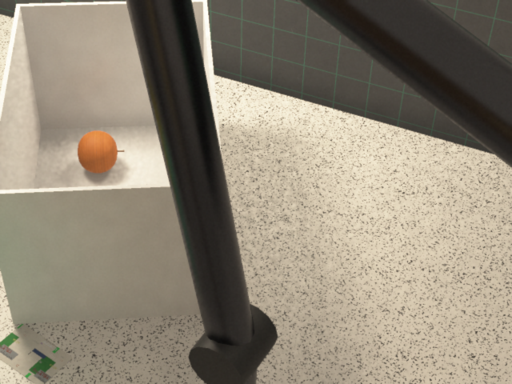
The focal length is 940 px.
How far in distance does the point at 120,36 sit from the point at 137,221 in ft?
1.232

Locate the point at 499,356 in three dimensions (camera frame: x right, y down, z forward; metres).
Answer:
(0.296, 0.200, 1.140)

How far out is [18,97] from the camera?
122.9 cm

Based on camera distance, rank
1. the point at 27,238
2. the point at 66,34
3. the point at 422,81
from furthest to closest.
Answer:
the point at 66,34 > the point at 27,238 > the point at 422,81

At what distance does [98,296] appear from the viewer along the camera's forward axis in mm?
1135

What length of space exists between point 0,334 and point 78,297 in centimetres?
10.9

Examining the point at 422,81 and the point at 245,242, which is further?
the point at 245,242

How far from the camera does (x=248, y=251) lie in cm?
125.6

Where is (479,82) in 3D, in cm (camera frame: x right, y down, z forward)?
(12.6, -6.2, 53.0)

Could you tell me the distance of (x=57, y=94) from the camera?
138.5cm

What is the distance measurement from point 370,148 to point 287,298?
1.073 ft

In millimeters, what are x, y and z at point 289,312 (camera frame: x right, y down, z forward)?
(42, 152, 1181)

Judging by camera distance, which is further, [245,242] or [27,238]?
[245,242]

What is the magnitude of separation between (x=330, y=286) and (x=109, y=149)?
0.370 m

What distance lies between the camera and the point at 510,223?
1.308 m

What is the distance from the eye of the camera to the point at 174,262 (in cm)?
110.6

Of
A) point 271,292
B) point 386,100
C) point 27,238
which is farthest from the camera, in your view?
point 386,100

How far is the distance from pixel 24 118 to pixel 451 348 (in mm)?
639

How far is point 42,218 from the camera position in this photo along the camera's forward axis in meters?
1.038

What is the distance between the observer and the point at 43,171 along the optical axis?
1357 mm

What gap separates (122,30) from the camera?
1.319 meters

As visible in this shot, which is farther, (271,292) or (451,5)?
(451,5)

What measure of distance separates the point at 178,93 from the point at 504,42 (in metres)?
0.753
